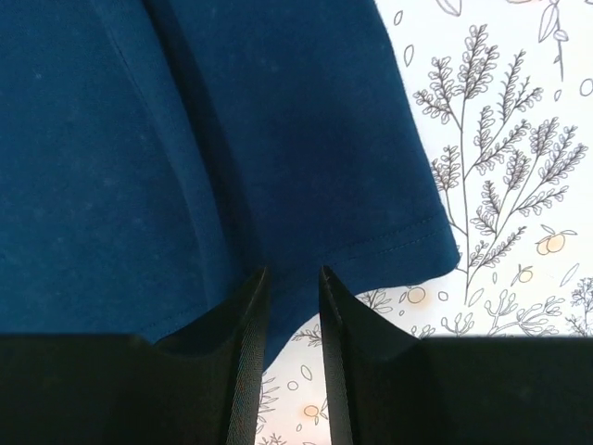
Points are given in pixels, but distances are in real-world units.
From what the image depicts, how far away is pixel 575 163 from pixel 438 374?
168mm

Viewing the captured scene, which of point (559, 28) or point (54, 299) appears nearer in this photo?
point (559, 28)

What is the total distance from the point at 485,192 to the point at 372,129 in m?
0.06

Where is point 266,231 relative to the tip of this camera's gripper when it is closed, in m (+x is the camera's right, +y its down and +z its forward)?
(-0.012, -0.017, 0.007)

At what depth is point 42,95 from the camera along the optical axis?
129 mm

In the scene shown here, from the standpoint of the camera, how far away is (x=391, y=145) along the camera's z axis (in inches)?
5.68

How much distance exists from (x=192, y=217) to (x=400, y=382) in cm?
12.4

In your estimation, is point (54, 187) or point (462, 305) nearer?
point (54, 187)

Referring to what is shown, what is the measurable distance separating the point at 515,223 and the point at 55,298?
0.693ft

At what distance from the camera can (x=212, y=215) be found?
153mm

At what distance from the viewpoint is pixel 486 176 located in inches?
6.10

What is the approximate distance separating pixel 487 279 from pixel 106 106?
0.599 ft

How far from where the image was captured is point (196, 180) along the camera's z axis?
0.477 feet

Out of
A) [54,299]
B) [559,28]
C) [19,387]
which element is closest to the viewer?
[19,387]

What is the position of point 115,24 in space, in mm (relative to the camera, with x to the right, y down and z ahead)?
(-61, -68, 122)

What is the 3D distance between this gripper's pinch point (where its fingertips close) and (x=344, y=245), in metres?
0.03

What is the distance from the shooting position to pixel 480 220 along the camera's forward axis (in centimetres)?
16.3

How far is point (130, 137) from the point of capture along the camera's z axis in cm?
13.7

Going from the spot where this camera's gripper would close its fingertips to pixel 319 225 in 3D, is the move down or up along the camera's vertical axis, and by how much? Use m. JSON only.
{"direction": "up", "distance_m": 0.020}

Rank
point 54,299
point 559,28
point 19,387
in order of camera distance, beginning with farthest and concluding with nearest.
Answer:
1. point 54,299
2. point 559,28
3. point 19,387

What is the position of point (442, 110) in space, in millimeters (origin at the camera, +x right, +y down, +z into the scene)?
(57, -46, 143)

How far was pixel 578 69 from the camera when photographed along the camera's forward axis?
0.14 meters

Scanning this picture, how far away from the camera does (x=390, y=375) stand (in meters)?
0.04

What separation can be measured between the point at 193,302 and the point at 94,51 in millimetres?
108

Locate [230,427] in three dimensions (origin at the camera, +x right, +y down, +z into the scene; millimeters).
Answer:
(-13, 38, 69)

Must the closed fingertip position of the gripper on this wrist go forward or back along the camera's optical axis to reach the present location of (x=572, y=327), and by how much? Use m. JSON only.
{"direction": "forward", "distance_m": 0.043}
